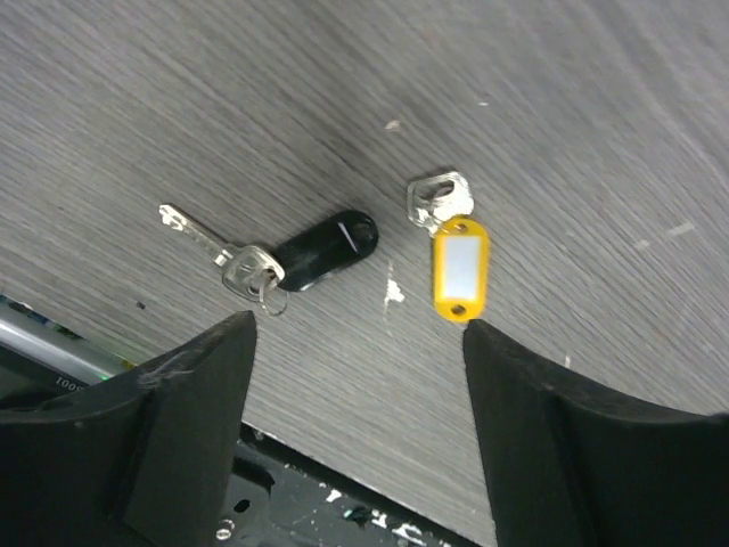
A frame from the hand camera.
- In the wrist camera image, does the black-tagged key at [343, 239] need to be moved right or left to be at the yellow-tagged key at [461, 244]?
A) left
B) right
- B
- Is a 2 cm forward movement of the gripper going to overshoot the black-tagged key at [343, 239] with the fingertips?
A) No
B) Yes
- A
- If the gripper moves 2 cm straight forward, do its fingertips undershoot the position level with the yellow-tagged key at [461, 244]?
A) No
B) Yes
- B
